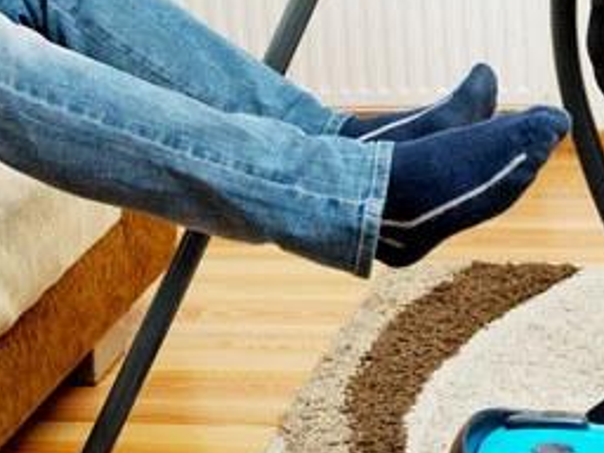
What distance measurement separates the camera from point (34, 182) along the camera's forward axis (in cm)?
202

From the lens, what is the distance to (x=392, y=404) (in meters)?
2.13

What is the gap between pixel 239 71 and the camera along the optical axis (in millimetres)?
1690

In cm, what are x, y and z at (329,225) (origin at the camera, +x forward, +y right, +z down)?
(143, 2, 0)

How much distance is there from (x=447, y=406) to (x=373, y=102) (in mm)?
1294

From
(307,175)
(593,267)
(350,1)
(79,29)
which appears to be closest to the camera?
(307,175)

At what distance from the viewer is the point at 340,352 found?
7.61 ft

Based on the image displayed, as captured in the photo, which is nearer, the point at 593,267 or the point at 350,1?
the point at 593,267

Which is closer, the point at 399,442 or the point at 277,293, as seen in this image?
the point at 399,442

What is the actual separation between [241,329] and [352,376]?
0.31 metres

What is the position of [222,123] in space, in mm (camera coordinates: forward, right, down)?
(1457, -68, -90)

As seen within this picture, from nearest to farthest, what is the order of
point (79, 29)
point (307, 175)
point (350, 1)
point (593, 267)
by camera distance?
point (307, 175)
point (79, 29)
point (593, 267)
point (350, 1)

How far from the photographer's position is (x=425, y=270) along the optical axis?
103 inches

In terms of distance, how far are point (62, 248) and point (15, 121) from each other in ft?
1.86

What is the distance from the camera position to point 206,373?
2343 millimetres

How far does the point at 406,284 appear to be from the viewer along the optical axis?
2.56m

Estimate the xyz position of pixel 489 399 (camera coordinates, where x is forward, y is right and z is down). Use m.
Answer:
(2.12, 0.24, 0.22)

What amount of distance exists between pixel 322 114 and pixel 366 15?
161 cm

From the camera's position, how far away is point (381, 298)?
2.51 meters

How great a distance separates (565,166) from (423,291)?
31.4 inches

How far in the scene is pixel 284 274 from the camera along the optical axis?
2.73 metres

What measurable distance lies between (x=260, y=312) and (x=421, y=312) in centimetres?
27
